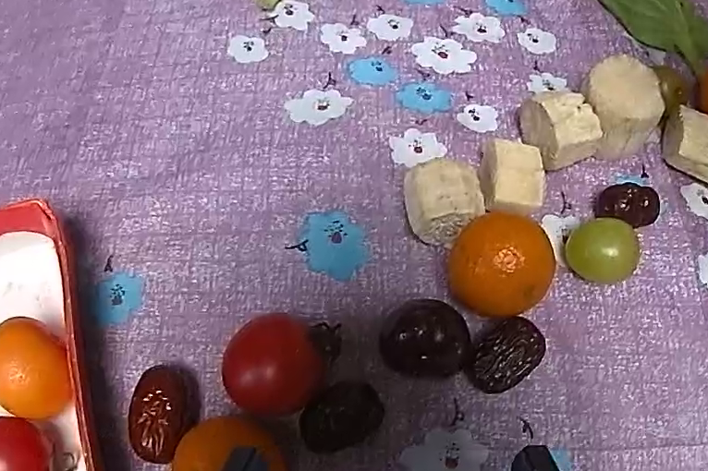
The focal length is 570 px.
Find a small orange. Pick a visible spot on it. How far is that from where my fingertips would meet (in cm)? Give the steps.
Where the fingertips would meet: pixel (386, 461), depth ≈ 13.1 cm
Small orange: pixel (501, 260), depth ≈ 17.3 cm
Ahead = object depth - fingertip depth = 17.3 - 13.1 = 4.2 cm
Right of the fingertips ≈ 3.5 cm
Down from the fingertips ≈ -5.1 cm
Distance = sqrt(ahead^2 + right^2 + down^2) = sqrt(4.2^2 + 3.5^2 + (-5.1)^2) = 7.5 cm
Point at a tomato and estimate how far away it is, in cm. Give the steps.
Position in the image: (270, 360)
Opposite edges: (248, 321), (293, 412)
Size in the image = sqrt((293 - 248)^2 + (412 - 321)^2) = 102 px
Physical size ≈ 3.1 cm
Depth = focal length * physical size / size in the image = 570 * 3.1 / 102 = 17.3 cm
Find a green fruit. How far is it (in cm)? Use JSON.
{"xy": [599, 247], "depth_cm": 18.8}
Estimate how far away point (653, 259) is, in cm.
20.8
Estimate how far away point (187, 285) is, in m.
0.201
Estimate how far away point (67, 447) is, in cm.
17.4
